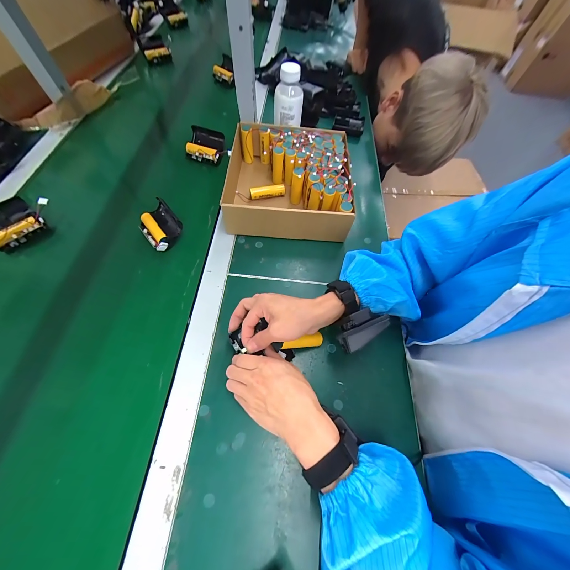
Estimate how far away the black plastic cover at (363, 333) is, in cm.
30.8
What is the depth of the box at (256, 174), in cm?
48.0
